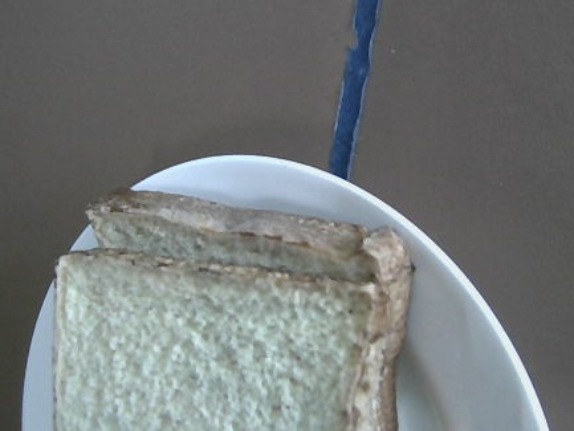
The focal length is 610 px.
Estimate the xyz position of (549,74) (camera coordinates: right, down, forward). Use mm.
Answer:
(79, -42, 183)

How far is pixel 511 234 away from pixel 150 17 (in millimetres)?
178

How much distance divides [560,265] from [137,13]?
20.3 centimetres

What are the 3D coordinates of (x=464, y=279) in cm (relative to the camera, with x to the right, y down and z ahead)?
(4.7, 1.7, 16.3)

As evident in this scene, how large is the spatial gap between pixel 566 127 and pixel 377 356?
8.8 cm

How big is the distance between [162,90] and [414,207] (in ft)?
0.406

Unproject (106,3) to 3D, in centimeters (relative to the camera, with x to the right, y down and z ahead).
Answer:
(-8.4, -9.9, 28.2)

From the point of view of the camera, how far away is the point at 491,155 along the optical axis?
191mm

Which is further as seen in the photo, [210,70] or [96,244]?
[210,70]

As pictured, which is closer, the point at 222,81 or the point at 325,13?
the point at 325,13

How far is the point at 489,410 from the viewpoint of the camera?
0.162 metres

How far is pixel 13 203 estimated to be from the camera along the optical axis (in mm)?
312

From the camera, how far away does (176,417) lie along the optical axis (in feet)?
0.576

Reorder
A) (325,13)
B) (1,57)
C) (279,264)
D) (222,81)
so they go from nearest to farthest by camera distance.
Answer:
(279,264)
(325,13)
(222,81)
(1,57)

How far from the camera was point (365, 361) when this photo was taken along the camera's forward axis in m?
0.157

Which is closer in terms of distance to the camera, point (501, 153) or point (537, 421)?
point (537, 421)

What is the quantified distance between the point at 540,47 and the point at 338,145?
0.073 m

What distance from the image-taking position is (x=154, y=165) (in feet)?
0.864

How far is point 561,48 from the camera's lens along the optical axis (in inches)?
7.13

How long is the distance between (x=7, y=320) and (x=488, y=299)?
0.781 ft

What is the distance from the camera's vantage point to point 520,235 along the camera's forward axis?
18.6cm

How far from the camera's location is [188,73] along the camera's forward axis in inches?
10.06

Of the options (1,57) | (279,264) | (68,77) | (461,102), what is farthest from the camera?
(1,57)
